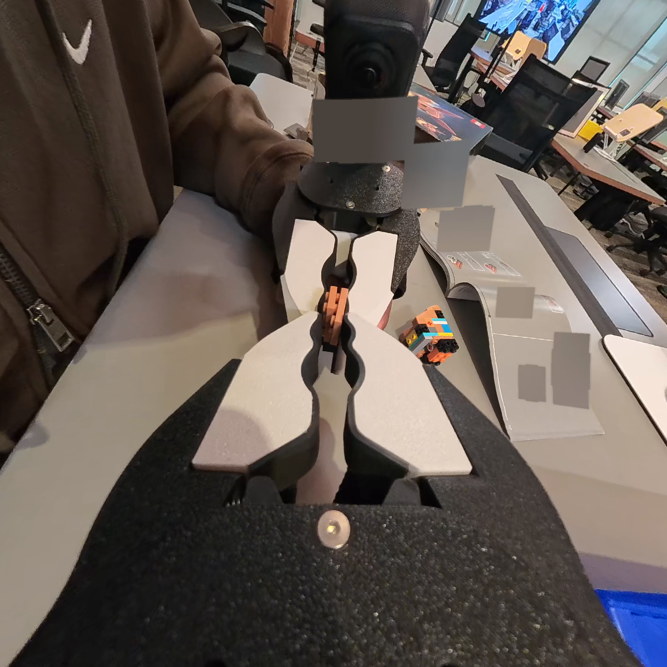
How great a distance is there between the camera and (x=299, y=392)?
0.08m

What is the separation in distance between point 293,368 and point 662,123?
222.86 inches

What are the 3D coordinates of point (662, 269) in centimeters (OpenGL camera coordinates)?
(358.4, 69.5, -305.0)

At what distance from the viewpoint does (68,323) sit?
0.567 ft

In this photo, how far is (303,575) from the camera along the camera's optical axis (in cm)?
4.4

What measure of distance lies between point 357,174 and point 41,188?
0.543ft

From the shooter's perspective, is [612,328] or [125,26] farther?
[612,328]

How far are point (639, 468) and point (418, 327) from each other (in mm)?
262

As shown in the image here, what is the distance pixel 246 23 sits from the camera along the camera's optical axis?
14.47 inches

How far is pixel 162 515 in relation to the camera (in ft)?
0.18

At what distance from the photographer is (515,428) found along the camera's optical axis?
252 mm

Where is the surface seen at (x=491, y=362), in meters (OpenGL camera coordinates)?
(0.168, -0.030, -0.297)

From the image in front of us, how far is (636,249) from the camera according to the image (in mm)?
3163

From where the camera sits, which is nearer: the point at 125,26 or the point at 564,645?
the point at 564,645

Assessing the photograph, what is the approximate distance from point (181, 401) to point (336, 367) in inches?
4.49

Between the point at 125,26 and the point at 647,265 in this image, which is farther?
the point at 647,265

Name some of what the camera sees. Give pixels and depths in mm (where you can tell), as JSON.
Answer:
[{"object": "plates", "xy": [334, 314], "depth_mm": 134}, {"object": "open grey instruction booklet", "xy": [523, 360]}, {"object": "small multicoloured lego block assembly", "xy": [431, 335], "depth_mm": 245}, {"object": "bench", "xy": [162, 288], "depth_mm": 232}]

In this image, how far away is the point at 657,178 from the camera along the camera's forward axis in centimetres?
356.2
